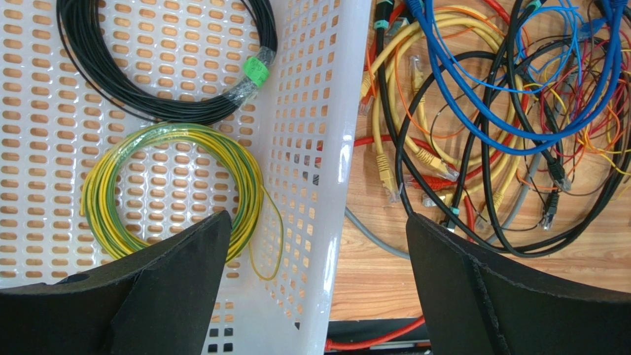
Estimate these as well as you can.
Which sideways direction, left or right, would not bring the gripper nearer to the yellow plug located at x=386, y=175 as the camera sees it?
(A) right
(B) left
B

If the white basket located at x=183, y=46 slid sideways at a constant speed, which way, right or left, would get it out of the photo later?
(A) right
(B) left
A

